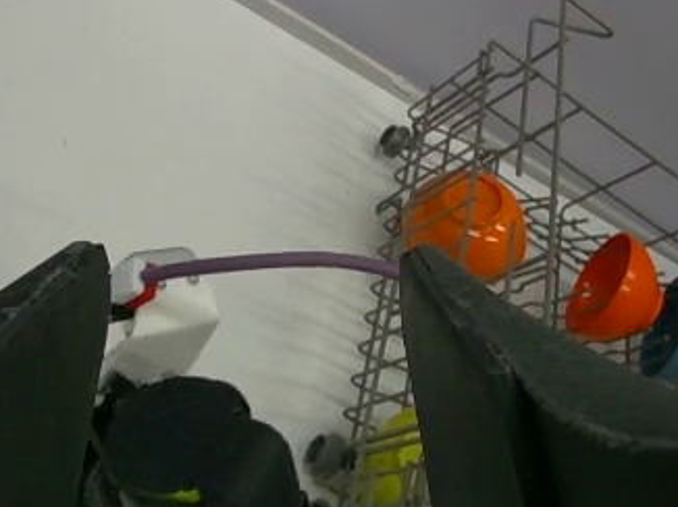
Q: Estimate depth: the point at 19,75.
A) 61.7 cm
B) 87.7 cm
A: A
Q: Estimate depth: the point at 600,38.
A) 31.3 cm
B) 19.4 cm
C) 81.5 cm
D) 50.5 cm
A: C
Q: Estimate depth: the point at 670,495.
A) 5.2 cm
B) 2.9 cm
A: A
